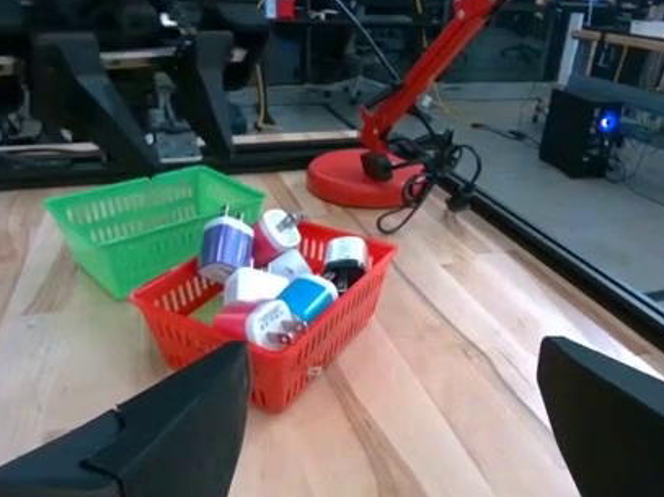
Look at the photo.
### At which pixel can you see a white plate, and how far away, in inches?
I can't tell, because I don't see any white plate.

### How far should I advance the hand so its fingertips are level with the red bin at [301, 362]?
Approximately 6.7 in.

